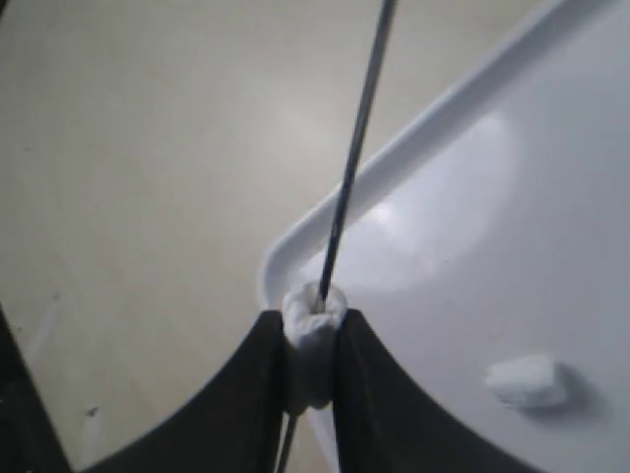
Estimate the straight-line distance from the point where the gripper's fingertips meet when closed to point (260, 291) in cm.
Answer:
16.8

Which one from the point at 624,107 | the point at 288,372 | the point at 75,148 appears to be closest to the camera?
the point at 288,372

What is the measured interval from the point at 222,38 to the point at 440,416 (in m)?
0.347

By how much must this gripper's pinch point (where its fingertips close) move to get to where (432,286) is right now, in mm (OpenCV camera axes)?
(58, 2, 113)

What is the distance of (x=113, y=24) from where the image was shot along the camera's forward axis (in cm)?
47.2

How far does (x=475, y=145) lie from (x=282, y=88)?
0.141 m

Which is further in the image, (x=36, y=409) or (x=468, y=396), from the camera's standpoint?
(x=36, y=409)

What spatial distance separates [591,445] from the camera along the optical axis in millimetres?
185

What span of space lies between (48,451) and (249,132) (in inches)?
11.51

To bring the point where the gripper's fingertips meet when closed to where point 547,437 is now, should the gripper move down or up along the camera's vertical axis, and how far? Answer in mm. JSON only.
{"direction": "down", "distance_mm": 56}

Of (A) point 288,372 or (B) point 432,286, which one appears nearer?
(A) point 288,372

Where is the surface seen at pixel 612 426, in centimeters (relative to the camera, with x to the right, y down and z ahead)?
(11.2, 7.8, 18.2)

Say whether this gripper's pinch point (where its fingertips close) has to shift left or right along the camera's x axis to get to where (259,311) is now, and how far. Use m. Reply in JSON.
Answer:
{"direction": "left", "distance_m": 0.032}

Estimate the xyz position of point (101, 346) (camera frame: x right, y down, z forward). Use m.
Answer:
(-0.166, 0.102, 0.383)

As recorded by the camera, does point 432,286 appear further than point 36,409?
No

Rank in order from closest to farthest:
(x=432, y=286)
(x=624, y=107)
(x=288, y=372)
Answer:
(x=288, y=372) < (x=624, y=107) < (x=432, y=286)

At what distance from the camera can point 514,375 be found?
0.204 m

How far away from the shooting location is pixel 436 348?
227 mm

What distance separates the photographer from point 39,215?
48.2cm

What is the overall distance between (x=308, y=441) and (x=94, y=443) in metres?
0.198

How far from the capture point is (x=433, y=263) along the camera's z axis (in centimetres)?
23.5

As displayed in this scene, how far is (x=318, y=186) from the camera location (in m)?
0.287

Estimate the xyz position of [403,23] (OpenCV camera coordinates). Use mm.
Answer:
(50, -109, 275)

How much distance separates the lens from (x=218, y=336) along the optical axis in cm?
31.2

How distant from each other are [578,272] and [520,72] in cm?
9.5

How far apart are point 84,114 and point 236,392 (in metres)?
0.460

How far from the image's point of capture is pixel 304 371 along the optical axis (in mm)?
104
